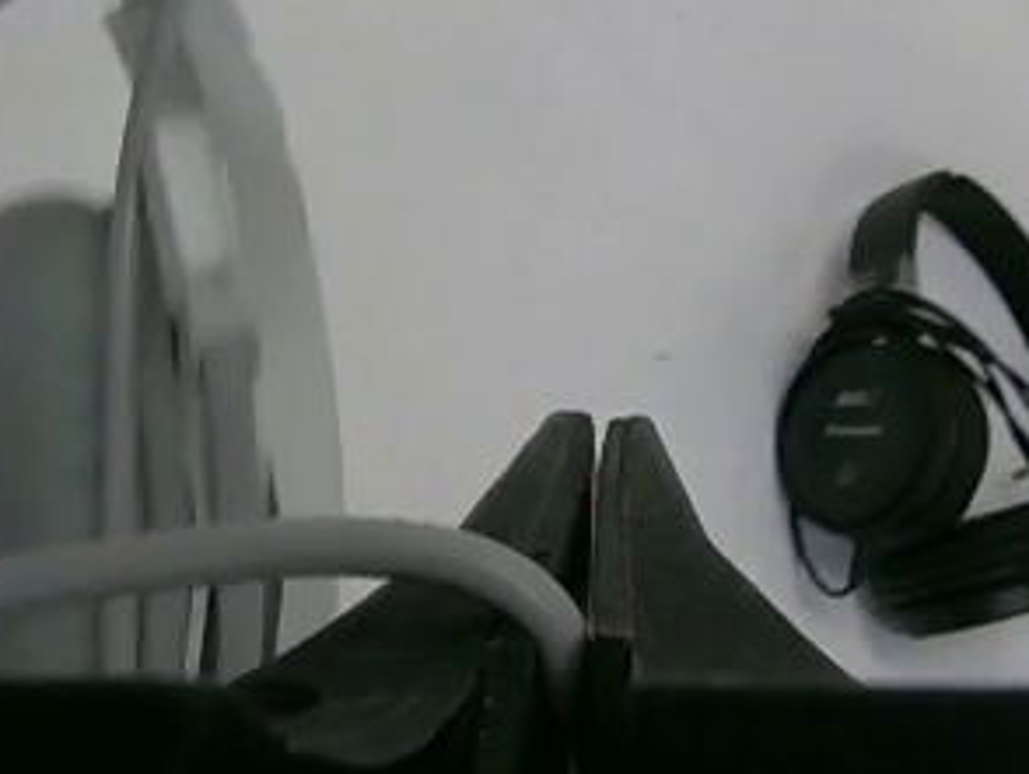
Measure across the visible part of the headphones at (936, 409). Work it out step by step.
Actual size ≈ 14.8 cm
Endpoints: (883, 196), (989, 621)
Apparent size = sqrt((989 - 883)^2 + (621 - 196)^2) = 438 px
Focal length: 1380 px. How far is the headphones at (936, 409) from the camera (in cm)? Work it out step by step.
Distance from the camera = focal length * actual size / apparent size = 1380 * 14.8 / 438 = 46.6 cm
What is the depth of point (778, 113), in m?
0.502
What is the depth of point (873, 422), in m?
0.434
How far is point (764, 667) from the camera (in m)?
0.080
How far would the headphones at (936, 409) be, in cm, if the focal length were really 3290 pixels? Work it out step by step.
Distance from the camera = focal length * actual size / apparent size = 3290 * 14.8 / 438 = 111.2 cm
